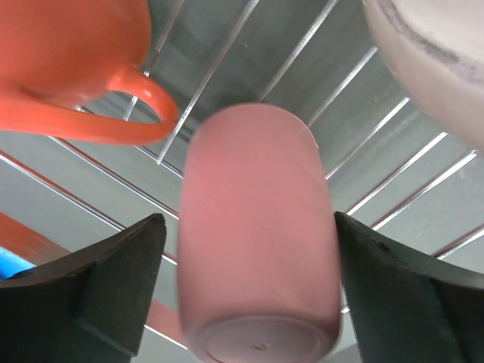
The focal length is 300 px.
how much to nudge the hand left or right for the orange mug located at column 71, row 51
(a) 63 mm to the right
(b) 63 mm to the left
b

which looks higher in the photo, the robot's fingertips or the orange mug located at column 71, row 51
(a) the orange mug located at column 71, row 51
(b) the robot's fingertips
a

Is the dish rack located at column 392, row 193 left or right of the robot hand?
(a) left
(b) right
b

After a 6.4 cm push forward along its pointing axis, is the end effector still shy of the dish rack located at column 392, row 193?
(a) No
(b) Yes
a

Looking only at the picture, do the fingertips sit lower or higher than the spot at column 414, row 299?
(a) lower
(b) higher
b

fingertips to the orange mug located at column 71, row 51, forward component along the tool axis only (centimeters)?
2.0 cm

